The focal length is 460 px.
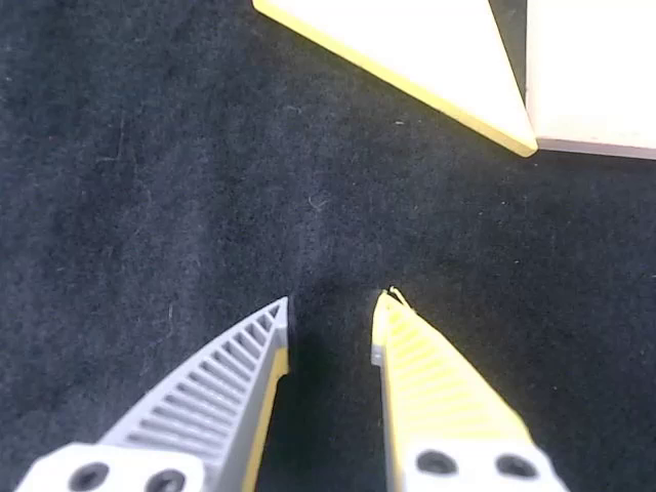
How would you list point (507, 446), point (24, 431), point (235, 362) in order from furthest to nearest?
point (24, 431)
point (235, 362)
point (507, 446)

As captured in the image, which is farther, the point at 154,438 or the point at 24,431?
the point at 24,431

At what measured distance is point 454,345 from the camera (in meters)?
0.138

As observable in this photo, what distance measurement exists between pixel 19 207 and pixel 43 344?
4.1cm

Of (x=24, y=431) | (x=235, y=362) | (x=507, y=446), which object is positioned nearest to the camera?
(x=507, y=446)

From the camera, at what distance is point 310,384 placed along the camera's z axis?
13.5cm

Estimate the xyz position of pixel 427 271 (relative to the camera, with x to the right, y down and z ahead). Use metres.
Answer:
(0.033, 0.009, 0.140)

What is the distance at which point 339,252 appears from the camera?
139mm

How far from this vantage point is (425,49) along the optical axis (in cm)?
14.2

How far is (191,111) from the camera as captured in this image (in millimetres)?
142

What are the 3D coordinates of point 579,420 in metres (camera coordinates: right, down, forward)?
(0.076, 0.053, 0.136)

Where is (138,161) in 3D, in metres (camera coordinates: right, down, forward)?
(-0.053, -0.024, 0.140)

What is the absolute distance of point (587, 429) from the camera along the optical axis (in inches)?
5.35

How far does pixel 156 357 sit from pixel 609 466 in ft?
0.442

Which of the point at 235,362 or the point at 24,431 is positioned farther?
the point at 24,431

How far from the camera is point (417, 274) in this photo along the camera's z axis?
14.0cm

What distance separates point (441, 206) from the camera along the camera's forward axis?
0.467 ft

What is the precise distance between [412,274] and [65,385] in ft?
0.343

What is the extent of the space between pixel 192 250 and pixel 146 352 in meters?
0.032

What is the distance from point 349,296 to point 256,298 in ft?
0.089

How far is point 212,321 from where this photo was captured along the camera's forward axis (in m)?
0.135

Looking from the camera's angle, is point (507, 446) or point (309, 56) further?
point (309, 56)

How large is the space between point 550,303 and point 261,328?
8.8cm
